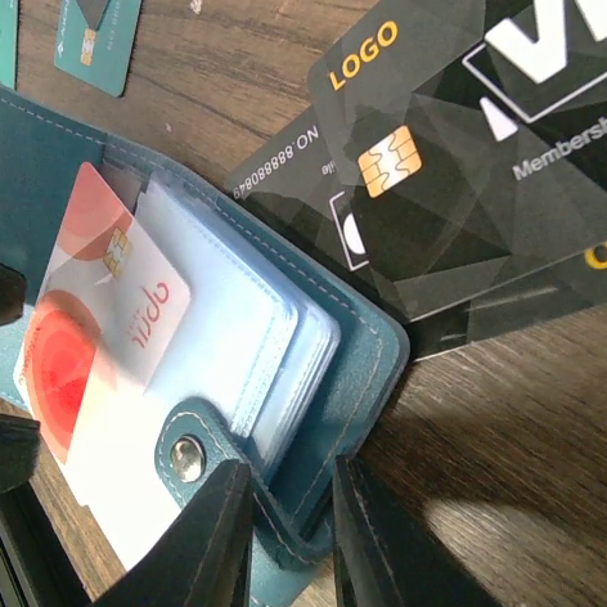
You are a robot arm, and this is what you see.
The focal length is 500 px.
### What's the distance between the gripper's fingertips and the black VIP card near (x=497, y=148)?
6.9 centimeters, roughly.

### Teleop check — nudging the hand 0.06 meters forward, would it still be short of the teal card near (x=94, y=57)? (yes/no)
Yes.

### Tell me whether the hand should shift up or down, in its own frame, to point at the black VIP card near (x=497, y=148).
Move the gripper up.

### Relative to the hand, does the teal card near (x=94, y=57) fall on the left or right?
From what I can see, left.

